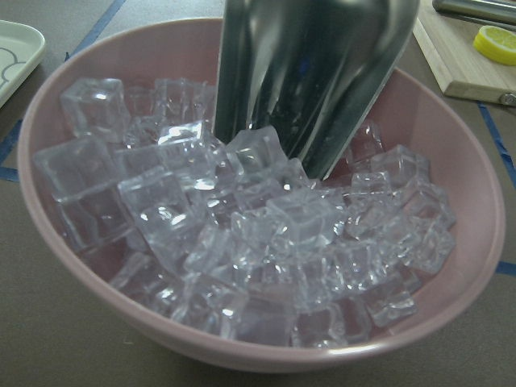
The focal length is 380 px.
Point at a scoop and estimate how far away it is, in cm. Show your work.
Position in the image: (307, 64)
Endpoints: (218, 76), (380, 90)
Apparent size = √((380 − 218)² + (90 − 76)²) = 163 px
True size ≈ 8.9 cm
Depth = focal length × true size / apparent size = 380 × 8.9 / 163 = 20.7 cm
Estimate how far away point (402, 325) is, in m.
0.156
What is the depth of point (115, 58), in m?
0.190
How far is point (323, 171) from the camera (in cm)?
22.1
